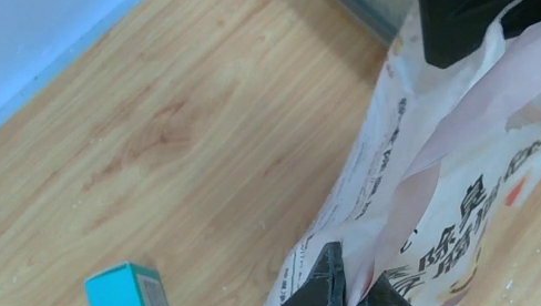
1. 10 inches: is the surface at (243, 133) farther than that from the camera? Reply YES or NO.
YES
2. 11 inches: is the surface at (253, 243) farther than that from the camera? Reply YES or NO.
YES
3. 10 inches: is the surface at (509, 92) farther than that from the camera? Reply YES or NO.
NO
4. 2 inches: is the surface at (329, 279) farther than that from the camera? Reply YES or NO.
YES
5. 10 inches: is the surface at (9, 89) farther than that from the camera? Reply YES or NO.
YES
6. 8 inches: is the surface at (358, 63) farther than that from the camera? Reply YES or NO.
YES
